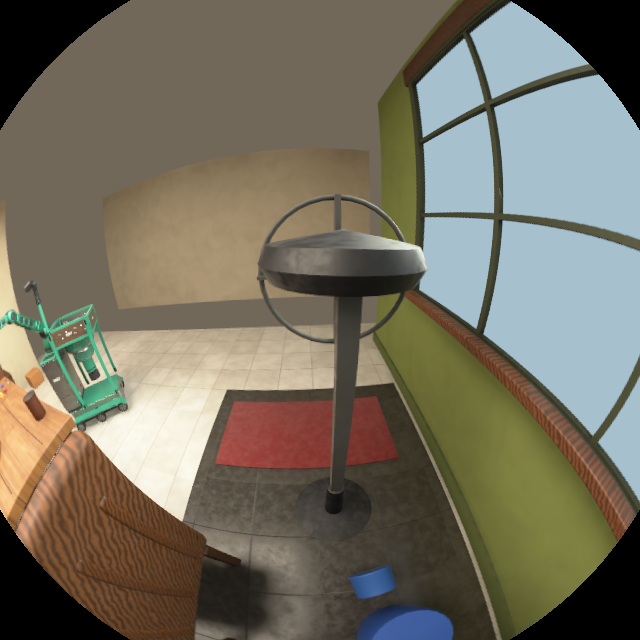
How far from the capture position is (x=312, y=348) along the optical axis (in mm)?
2674

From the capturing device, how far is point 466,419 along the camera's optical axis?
970 mm

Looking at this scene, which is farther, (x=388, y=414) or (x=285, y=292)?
(x=285, y=292)

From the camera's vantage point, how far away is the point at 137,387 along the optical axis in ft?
5.97

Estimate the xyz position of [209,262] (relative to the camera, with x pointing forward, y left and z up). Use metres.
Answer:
(4.112, 2.265, 1.178)

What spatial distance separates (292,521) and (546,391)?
134.5 cm

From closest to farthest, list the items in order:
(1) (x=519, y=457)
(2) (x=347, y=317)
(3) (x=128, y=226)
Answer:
(2) (x=347, y=317), (1) (x=519, y=457), (3) (x=128, y=226)

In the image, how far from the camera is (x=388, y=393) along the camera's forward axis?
1.89 meters

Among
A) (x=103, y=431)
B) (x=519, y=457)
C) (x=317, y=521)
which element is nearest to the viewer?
(x=519, y=457)

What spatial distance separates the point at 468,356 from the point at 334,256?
1.06 m

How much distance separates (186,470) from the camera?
1.11 metres

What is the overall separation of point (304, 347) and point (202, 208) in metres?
3.47

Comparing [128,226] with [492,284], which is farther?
[128,226]

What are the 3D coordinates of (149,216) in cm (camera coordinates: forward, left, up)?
(354.1, 373.3, 226.6)

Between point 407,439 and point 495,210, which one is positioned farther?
point 407,439

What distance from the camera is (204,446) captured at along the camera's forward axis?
4.365ft

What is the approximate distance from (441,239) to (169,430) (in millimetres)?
2444

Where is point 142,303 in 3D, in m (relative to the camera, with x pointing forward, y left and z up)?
(4.310, 4.375, 0.407)

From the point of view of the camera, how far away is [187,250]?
3961 millimetres

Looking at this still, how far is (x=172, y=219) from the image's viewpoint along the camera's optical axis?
3.65 metres

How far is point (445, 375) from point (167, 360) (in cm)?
294.2

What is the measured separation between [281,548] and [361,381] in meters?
1.60

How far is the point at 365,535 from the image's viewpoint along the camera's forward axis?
0.79m
